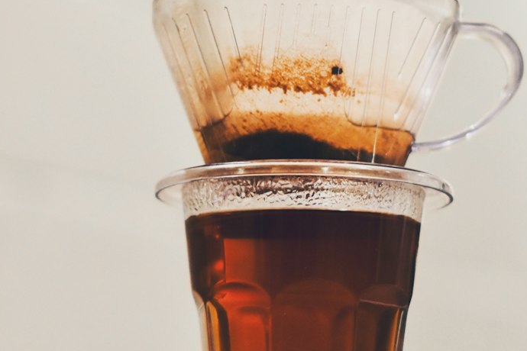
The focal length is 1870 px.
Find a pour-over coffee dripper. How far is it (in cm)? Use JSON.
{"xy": [315, 64], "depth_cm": 71.0}
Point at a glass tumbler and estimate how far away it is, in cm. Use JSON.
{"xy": [304, 288], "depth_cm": 68.5}
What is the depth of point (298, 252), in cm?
68.4
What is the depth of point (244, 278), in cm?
69.0
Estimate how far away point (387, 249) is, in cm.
70.2
